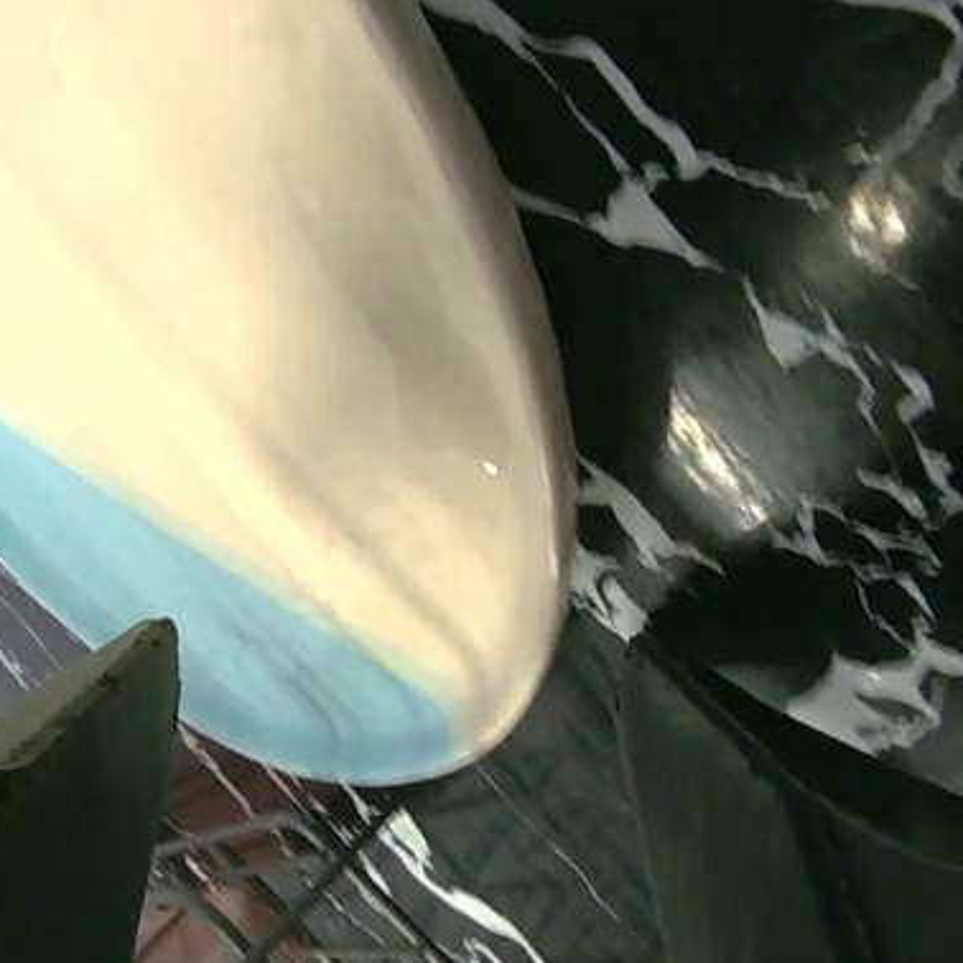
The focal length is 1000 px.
The fingertips would draw even with the dish rack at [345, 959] after a forward move of 2.2 centimetres.
Measured against the claw, the plate at [128, 187] lies left.
The camera is separated from the plate at [128, 187] by 14.8 centimetres.
Aligning the TCP with the dish rack requires a shift to the left.
